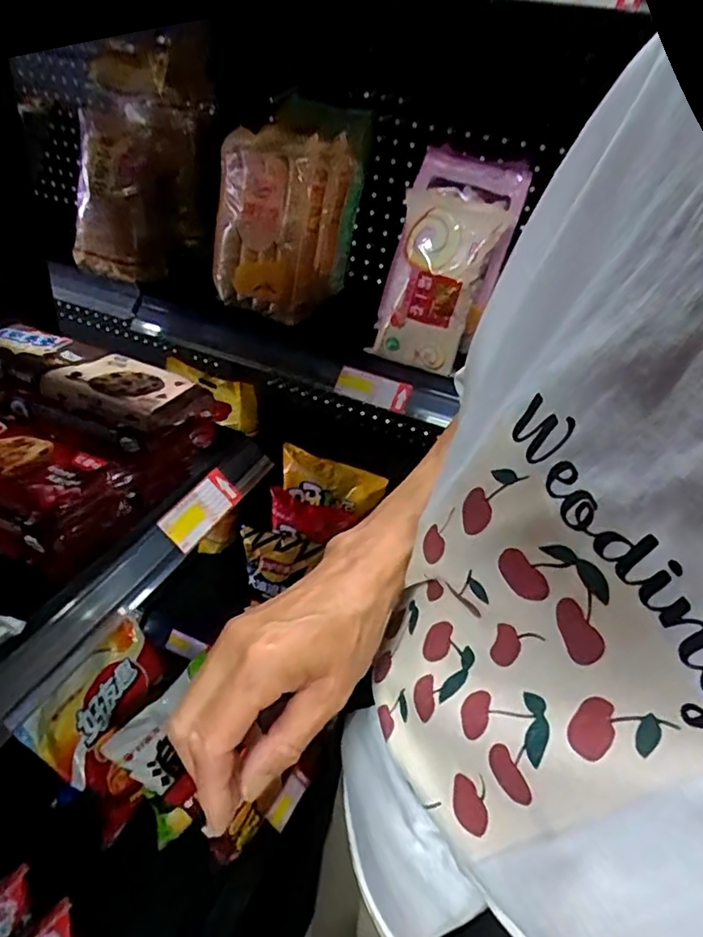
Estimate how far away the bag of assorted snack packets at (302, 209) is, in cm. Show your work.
Edges: (308, 99), (262, 315)
True span: about 29.0 cm
Apparent span = sqrt((308 - 262)^2 + (315 - 99)^2) = 221 px
Focal length: about 600 px
Depth = focal length * true span / apparent span = 600 * 29.0 / 221 = 78.7 cm
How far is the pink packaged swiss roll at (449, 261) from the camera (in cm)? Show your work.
Edges: (478, 159), (409, 366)
True span: about 26.1 cm
Apparent span = sqrt((478 - 409)^2 + (366 - 159)^2) = 218 px
Depth = focal length * true span / apparent span = 600 * 26.1 / 218 = 71.8 cm
